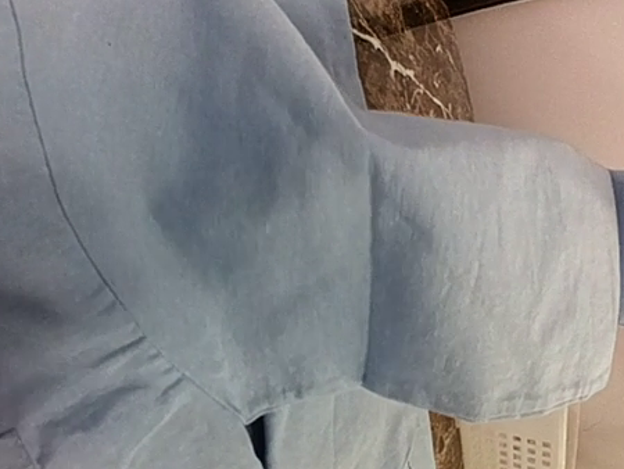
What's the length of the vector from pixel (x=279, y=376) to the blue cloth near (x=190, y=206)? 69 millimetres
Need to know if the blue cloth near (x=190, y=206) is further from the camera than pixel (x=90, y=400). Yes
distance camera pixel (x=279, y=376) 167 millimetres
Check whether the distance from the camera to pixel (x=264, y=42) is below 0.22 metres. Yes
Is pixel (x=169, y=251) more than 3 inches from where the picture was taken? Yes
